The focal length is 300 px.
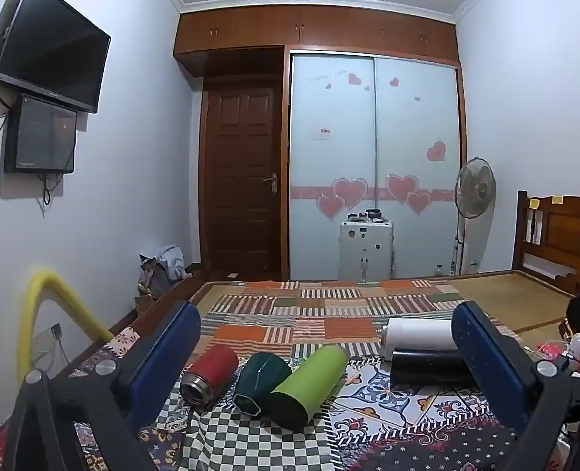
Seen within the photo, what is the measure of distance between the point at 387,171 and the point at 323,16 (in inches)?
56.41

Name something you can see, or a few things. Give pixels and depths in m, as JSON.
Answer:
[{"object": "long black tumbler", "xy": [429, 367], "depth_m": 0.396}, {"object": "dark-green faceted cup", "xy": [259, 382], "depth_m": 0.383}, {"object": "patchwork-covered bed", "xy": [326, 313], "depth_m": 1.183}, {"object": "lime-green tumbler", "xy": [309, 385], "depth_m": 0.374}, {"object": "white cylinder", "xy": [417, 333], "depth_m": 0.463}, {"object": "red steel-rimmed cup", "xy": [210, 372], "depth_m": 0.410}]

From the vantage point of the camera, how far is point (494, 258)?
1.817 metres

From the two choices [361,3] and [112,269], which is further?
[361,3]

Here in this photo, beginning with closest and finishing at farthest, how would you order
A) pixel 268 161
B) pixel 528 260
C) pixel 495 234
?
pixel 528 260, pixel 495 234, pixel 268 161

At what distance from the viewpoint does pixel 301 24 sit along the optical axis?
2.054 m

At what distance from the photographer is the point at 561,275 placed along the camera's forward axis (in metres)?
1.108

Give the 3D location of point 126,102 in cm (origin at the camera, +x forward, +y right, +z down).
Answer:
(159.9, -107.8, -81.9)

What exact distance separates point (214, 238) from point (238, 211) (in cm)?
38.4

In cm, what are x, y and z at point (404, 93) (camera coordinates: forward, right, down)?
(213.7, 90.8, -115.4)

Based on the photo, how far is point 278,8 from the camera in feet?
6.670

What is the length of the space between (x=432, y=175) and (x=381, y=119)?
621 millimetres

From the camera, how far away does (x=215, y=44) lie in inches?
83.32

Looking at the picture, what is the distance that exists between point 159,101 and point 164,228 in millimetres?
1031

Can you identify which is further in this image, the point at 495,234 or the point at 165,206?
the point at 165,206

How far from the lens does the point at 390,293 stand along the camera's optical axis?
1368 mm

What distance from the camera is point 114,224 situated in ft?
5.301

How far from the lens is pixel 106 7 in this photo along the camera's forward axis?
1.090 meters
